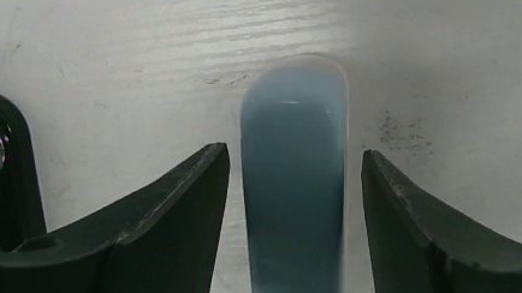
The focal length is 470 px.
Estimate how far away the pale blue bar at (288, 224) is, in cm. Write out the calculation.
Actual span ≈ 2.7 cm
Edges: (247, 224), (343, 224)
Span in the image = 343 − 247 = 96 px
Distance = focal length × actual span / span in the image = 470 × 2.7 / 96 = 13.2 cm
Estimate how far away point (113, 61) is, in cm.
17.5
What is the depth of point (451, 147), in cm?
16.8
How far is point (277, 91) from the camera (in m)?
0.12
